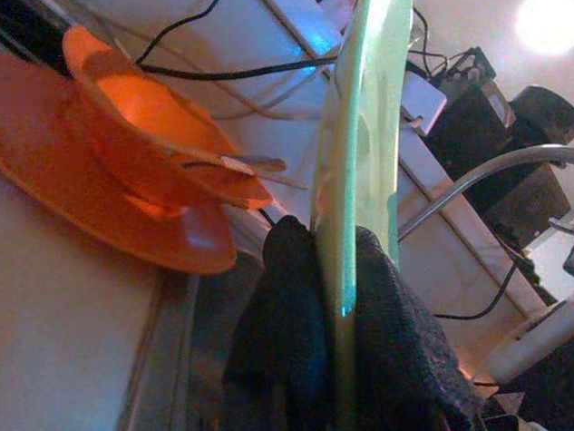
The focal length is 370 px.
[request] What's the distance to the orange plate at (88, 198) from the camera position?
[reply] 22.6 cm.
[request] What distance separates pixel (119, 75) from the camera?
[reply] 31.9 cm.
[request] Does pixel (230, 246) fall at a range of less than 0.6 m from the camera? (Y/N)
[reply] Y.
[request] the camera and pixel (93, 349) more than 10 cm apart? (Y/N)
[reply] Y.
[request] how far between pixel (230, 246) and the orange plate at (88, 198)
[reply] 12.4 cm.
